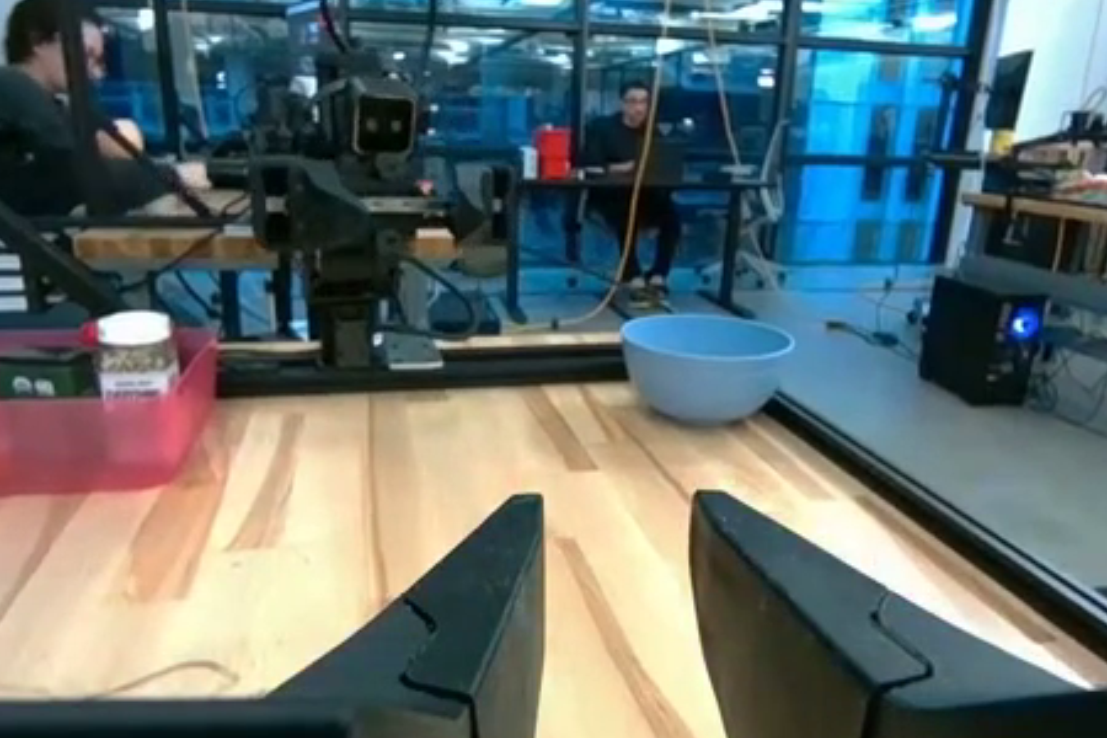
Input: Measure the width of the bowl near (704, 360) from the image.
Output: 12.5 centimeters
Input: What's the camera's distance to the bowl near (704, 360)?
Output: 63.7 centimeters
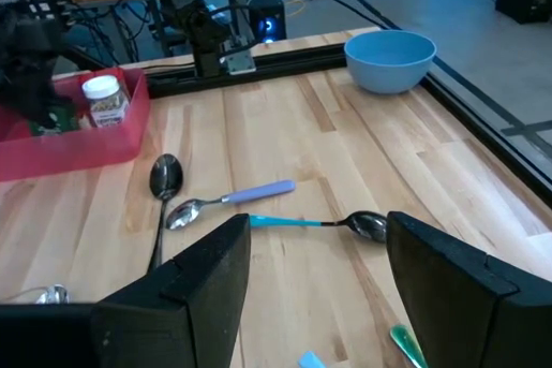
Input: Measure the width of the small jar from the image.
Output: 5.0 centimeters
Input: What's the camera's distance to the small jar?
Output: 46.7 centimeters
